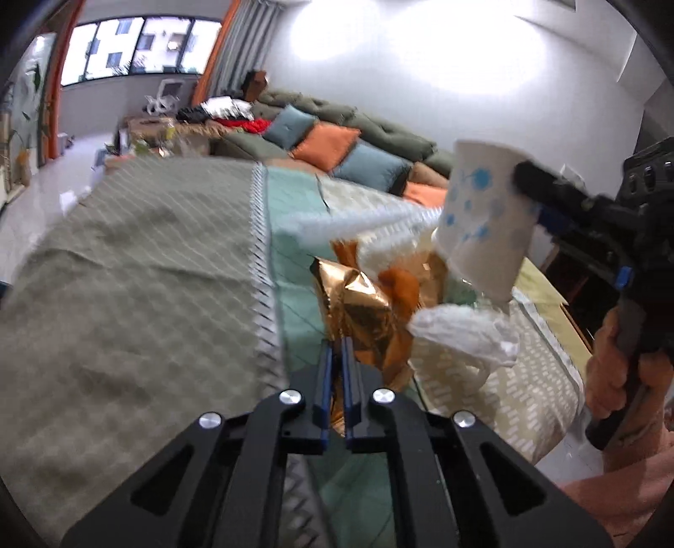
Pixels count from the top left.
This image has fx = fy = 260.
| true distance point x=479, y=111 to point x=484, y=108 | 52 mm |
| point x=281, y=436 observed depth | 62 mm |
| viewer distance to point x=236, y=390 | 109 mm |
| dist point x=180, y=448 to point x=339, y=479 | 83 mm |
